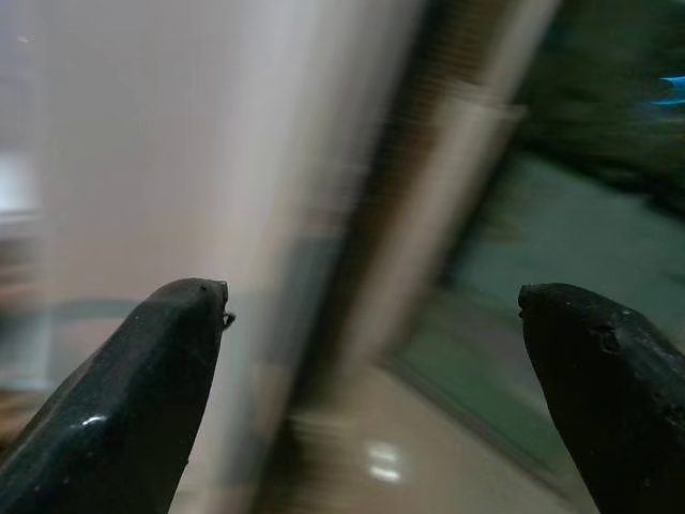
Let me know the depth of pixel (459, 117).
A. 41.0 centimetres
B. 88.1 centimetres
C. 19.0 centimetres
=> B
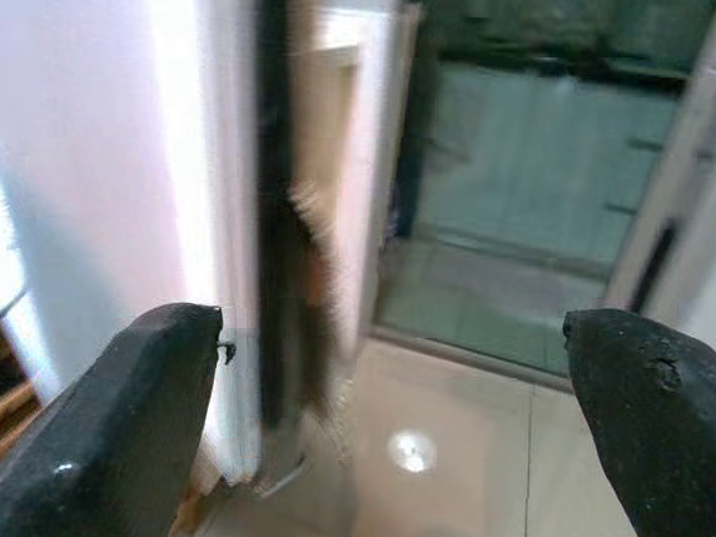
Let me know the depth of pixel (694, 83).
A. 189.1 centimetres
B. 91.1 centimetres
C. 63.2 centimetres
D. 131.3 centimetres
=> B
